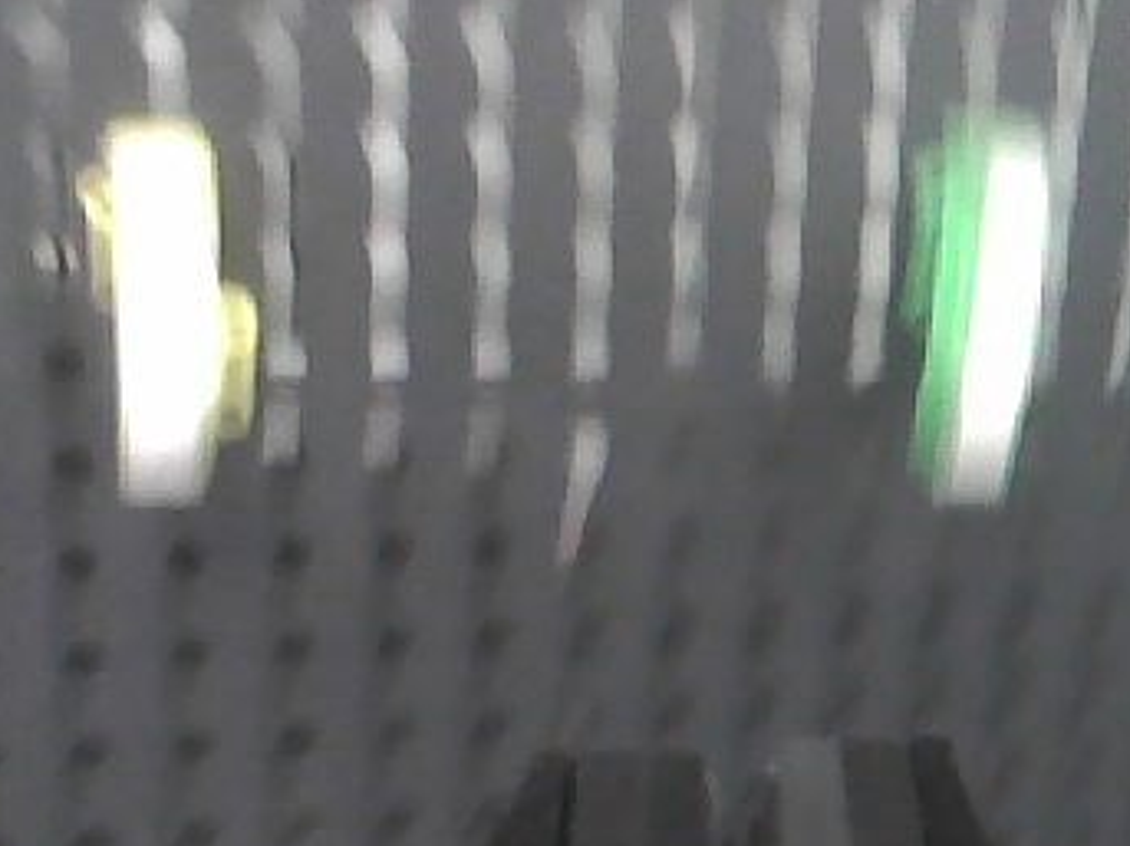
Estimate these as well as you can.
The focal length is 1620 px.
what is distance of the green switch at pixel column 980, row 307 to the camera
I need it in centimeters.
27.5 cm
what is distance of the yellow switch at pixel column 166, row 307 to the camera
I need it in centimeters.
24.1 cm
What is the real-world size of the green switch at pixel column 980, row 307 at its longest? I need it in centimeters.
7.5 cm
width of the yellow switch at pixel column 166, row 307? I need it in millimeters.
21 mm
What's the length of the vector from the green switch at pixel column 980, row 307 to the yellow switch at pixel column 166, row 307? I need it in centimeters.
13.0 cm
